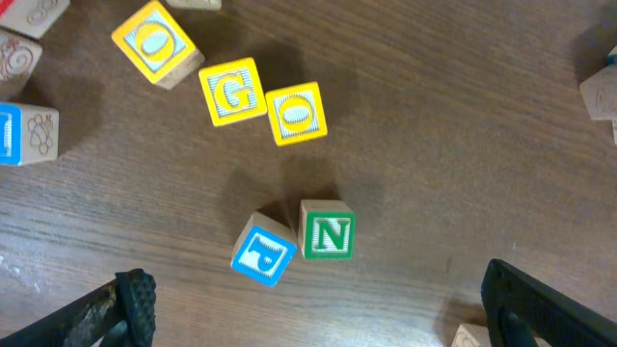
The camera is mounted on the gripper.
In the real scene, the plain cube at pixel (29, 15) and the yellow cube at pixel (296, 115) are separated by 5.8 in, point to point.
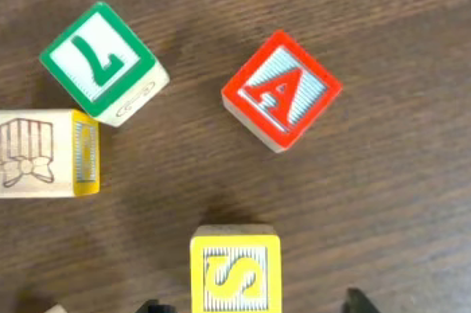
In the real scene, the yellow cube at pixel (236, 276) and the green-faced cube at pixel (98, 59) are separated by 3.4 in, point to point.
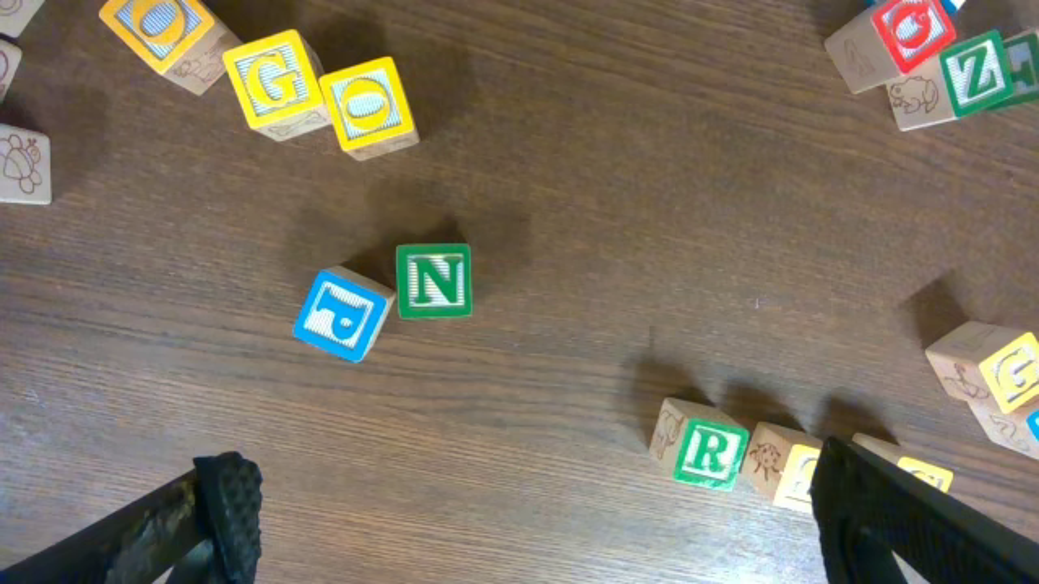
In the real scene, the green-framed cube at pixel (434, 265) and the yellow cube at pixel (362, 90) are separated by 2.9 in, point to point.
